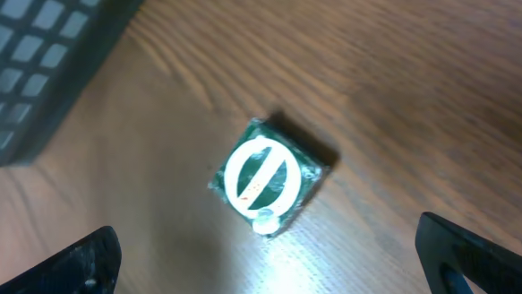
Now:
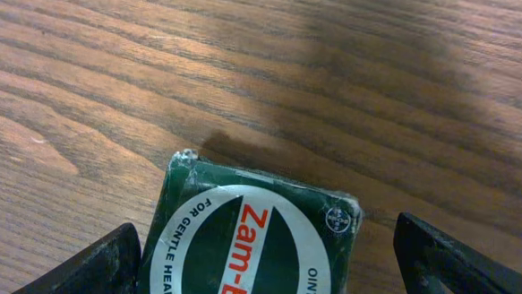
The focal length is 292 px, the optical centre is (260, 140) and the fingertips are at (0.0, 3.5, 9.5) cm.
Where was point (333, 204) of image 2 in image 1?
[309, 165]
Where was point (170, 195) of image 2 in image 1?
[244, 136]
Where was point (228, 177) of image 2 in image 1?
[271, 136]
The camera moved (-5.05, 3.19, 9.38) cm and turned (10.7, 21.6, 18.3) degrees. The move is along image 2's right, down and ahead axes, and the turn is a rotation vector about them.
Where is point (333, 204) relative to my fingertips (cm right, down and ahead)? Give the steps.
Same point in image 1: (309, 165)
Lens distortion: small
Corrected for the turn = (309, 165) rotated by (-10.7, -21.6, -18.3) degrees = (214, 222)
Shift in x = 214 - 333 = -119 px
Pixels from centre = 214 - 260 = -46 px
Depth = (focal length · move right - pixels from centre · move ahead) / shift = (292 · (-5.05) - (-46) · 9.38) / (-119) = (-1474.6 - (-431.48)) / (-119) = -1043.12 / (-119) = 8.8 cm
Right of the camera = (x - centre x) · depth / focal length = (333 - 260) · 8.8 / 292 = 2.2 cm
Down from the camera = (y - centre y) · depth / focal length = (204 - 140) · 8.8 / 292 = 1.9 cm
From the fingertips = (right, down, depth) - fingertips = (2.2, 1.9, 8.8) - (0.0, 3.5, 9.5) = (2.2, -1.6, -0.7) cm
Would closing now pinch that exact spot? maybe
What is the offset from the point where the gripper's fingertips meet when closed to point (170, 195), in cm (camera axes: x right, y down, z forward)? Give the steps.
Same point in image 1: (244, 136)
Lens distortion: small
Corrected for the turn = (244, 136) rotated by (-10.7, -21.6, -18.3) degrees = (135, 218)
Shift in x = 135 - 170 = -35 px
Pixels from centre = 135 - 260 = -125 px
Depth = (focal length · move right - pixels from centre · move ahead) / shift = (292 · (-5.05) - (-125) · 9.38) / (-35) = (-1474.6 - (-1172.5)) / (-35) = -302.1 / (-35) = 8.6 cm
Right of the camera = (x - centre x) · depth / focal length = (170 - 260) · 8.6 / 292 = -2.7 cm
Down from the camera = (y - centre y) · depth / focal length = (195 - 140) · 8.6 / 292 = 1.6 cm
From the fingertips = (right, down, depth) - fingertips = (-2.7, 1.6, 8.6) - (0.0, 3.5, 9.5) = (-2.7, -1.9, -0.9) cm
Would closing now pinch that exact spot? no
